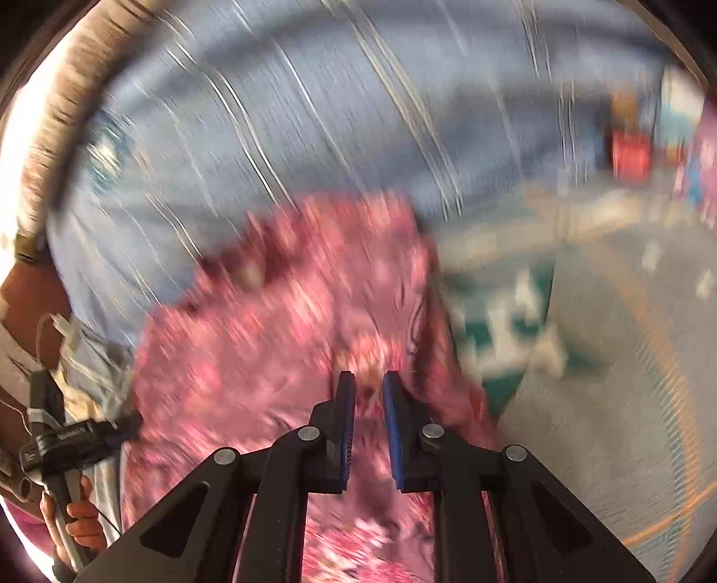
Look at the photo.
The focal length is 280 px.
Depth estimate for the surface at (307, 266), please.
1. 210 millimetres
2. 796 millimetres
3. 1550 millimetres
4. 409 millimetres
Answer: 1. 210 millimetres
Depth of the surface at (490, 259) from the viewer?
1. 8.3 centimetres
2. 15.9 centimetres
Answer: 2. 15.9 centimetres
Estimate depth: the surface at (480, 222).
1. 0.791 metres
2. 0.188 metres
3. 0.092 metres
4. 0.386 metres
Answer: 2. 0.188 metres
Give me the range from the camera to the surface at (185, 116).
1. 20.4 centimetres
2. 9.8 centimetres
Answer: 1. 20.4 centimetres
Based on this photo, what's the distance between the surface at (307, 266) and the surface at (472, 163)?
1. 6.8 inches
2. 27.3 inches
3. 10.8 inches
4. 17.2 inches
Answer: 1. 6.8 inches
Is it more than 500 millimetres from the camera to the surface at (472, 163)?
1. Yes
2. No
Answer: 2. No
